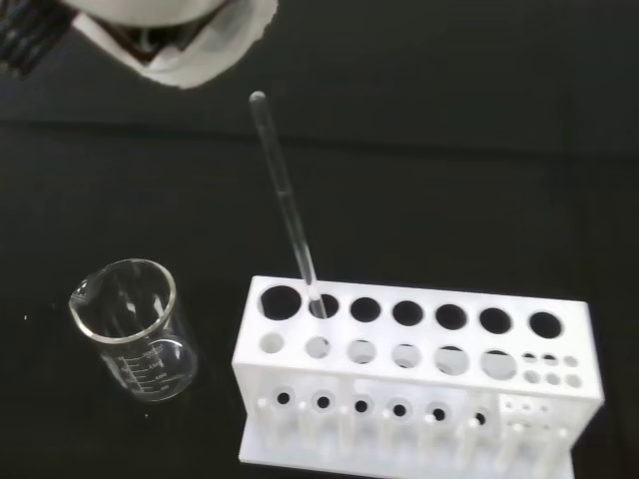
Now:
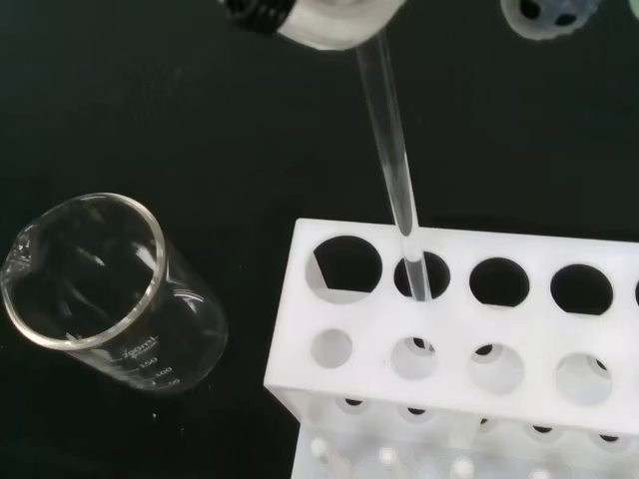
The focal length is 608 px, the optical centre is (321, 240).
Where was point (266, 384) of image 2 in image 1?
[233, 363]
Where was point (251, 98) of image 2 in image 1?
[219, 216]
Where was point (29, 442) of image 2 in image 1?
[51, 437]
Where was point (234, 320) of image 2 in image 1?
[202, 357]
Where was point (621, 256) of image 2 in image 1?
[428, 296]
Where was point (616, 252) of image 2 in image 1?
[425, 294]
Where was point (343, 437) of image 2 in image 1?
[275, 424]
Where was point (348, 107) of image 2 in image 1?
[285, 224]
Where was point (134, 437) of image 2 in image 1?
[129, 432]
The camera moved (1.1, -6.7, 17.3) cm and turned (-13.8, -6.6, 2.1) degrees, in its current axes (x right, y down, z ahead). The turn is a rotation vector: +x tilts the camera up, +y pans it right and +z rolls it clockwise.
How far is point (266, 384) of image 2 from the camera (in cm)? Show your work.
In image 1: (233, 363)
Lens distortion: small
Without the rotation = (233, 363) rotated by (13.8, 6.6, -2.1) degrees = (307, 216)
Shift in y = 216 - 384 = -168 px
Pixels from centre = 216 - 240 = -24 px
Depth = (focal length × move down - pixels from centre × move ahead) / shift = (608 × (-6.7) - (-24) × 17.3) / (-168) = (-4073.6 - (-415.2)) / (-168) = -3658.4 / (-168) = 21.8 cm
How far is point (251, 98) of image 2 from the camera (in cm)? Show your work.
In image 1: (219, 216)
Lens distortion: small
Without the rotation = (219, 216) rotated by (13.8, 6.6, -2.1) degrees = (284, 69)
Shift in x = 284 - 251 = 33 px
Pixels from centre = 284 - 321 = -37 px
Depth = (focal length × move right - pixels from centre × move ahead) / shift = (608 × 1.1 - (-37) × 17.3) / 33 = (668.8 - (-640.1)) / 33 = 1308.9 / 33 = 39.7 cm
